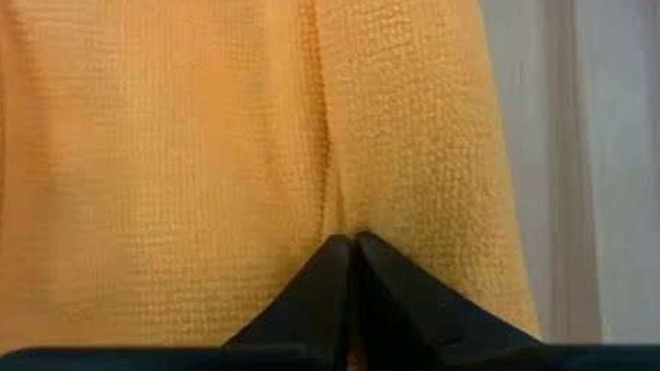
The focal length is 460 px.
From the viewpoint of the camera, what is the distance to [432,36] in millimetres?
109

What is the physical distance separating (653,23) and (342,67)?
0.261ft

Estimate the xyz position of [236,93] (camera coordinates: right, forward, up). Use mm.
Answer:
(-25, 121, 24)

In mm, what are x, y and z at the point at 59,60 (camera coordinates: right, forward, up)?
(-72, 117, 33)

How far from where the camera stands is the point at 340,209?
11.6 centimetres

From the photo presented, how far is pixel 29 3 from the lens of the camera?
118 millimetres

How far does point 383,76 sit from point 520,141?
3.8 centimetres

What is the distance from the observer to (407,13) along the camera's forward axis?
0.362 feet

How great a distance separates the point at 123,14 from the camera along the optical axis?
12.0 cm

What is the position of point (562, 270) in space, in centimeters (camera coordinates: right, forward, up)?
(5.5, 11.3, -2.0)

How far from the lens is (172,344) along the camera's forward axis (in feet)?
0.361

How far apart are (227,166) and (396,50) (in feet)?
0.166

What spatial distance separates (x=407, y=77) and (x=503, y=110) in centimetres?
2.7

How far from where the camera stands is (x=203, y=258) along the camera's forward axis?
11.2 centimetres

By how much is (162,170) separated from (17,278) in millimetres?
46

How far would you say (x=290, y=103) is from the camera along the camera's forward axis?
0.390 ft

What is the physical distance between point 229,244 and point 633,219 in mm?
97

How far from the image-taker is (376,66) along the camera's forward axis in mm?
112
